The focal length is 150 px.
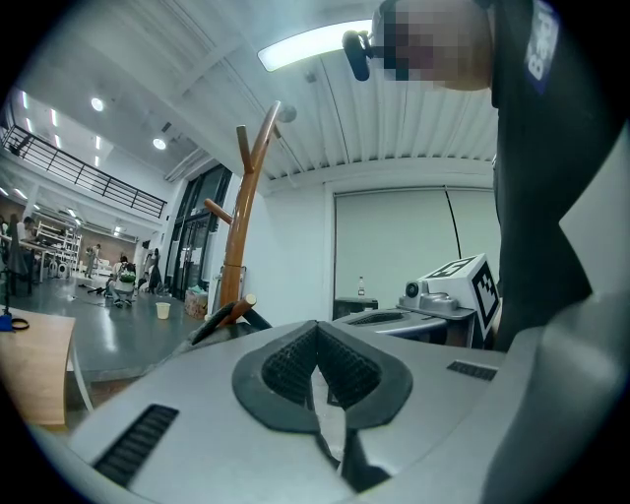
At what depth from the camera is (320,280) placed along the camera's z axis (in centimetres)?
192.6

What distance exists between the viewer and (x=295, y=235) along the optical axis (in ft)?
7.084

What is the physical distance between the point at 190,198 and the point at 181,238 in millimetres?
1296

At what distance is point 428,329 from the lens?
0.090 meters

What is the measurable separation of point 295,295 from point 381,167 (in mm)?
2182

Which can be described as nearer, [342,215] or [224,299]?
[224,299]

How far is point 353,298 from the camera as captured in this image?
51.80 inches

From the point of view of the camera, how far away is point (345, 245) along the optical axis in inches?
82.09

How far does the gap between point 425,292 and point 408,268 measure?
77.28 inches

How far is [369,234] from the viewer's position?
2009mm

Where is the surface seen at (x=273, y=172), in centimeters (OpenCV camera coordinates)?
(-71.6, -131.7, 229.6)

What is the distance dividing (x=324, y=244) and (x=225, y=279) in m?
1.816

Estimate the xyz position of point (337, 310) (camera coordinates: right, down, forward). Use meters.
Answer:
(0.191, 0.532, 1.249)

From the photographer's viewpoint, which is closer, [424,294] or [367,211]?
[424,294]

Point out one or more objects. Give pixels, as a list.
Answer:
- peg (234, 311)

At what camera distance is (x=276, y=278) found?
209.3cm

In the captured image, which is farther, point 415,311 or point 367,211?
point 367,211

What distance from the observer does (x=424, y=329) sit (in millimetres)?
90
